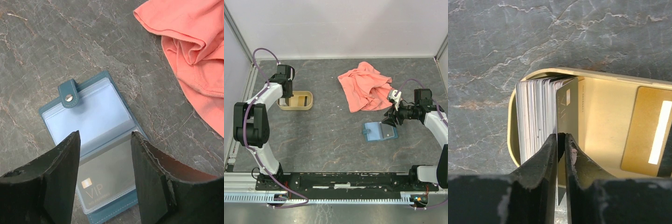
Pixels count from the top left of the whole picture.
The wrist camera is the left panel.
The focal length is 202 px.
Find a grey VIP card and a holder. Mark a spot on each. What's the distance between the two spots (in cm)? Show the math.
Grey VIP card: at (109, 175), depth ~ 22.8 cm
Holder: at (90, 116), depth ~ 24.6 cm
Offset across the image ~ 6.9 cm
Depth offset = 24.6 - 22.8 = 1.8 cm
Total distance = sqrt(offset across the image**2 + depth offset**2) = sqrt(6.9**2 + 1.8**2) = 7.1 cm
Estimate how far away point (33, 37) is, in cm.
28.4
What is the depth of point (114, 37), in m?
0.272
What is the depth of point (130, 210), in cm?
23.6
